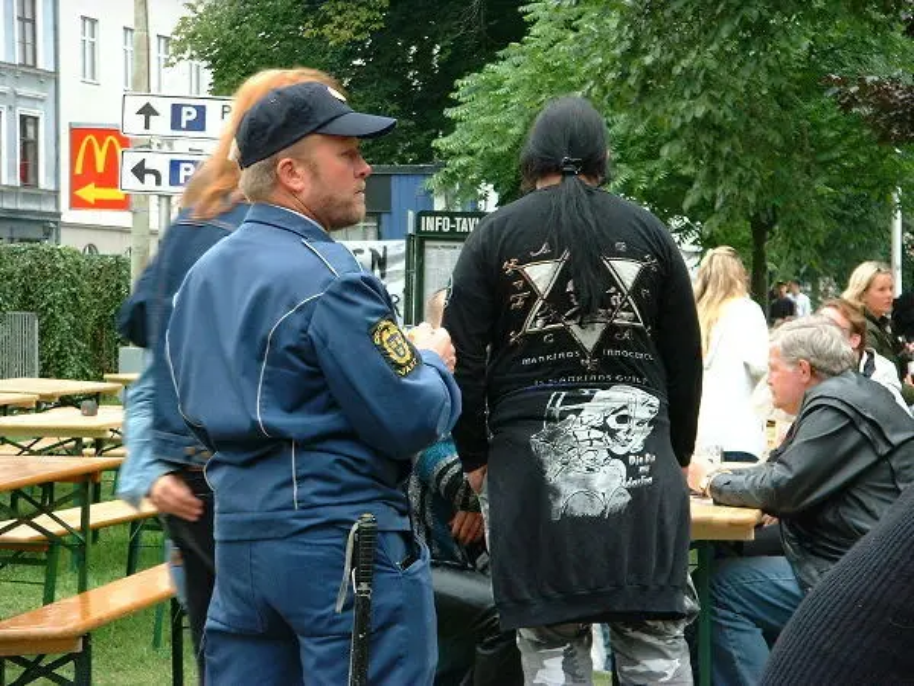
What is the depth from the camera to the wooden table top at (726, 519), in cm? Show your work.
Opposite edges: (690, 516), (761, 515)
True size parallel to the image plane: about 23.9 cm
Apparent size = sqrt((761 - 690)^2 + (516 - 515)^2) = 71 px
Focal length: about 1850 px
Distance = focal length * true size / apparent size = 1850 * 23.9 / 71 = 622.7 cm
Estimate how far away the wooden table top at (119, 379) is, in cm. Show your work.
Opposite edges: (103, 376), (139, 376)
True size parallel to the image plane: about 33.2 cm
Apparent size = 139 - 103 = 36 px
Distance = focal length * true size / apparent size = 1850 * 33.2 / 36 = 1706.1 cm
